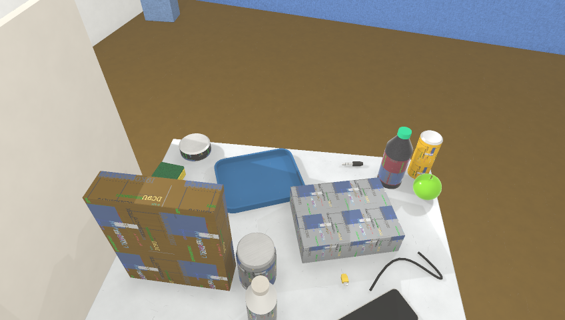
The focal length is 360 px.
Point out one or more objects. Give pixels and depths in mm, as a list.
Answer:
- can [424, 153]: 889 mm
- jar [256, 258]: 668 mm
- bottle [261, 299]: 607 mm
- tray [258, 179]: 950 mm

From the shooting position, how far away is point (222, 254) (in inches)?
25.07

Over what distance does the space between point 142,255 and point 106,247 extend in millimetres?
432

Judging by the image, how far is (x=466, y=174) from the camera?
84.22 inches

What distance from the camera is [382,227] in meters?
0.778

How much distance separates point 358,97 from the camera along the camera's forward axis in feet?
8.773

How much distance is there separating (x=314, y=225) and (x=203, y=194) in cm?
29.4

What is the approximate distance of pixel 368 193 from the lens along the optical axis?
84.4cm

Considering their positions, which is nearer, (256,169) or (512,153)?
(256,169)

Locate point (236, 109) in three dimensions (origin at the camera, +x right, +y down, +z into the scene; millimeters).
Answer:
(-326, -359, 2556)

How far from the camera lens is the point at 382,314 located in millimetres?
702

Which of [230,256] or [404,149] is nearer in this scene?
[230,256]

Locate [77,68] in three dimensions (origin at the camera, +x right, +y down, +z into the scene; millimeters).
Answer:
(-473, -212, 839)

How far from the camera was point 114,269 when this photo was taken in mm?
771

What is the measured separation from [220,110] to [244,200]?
1736 millimetres

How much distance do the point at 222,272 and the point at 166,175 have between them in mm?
341

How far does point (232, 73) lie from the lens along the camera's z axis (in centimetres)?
287.7

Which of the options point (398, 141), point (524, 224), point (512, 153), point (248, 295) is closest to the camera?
point (248, 295)
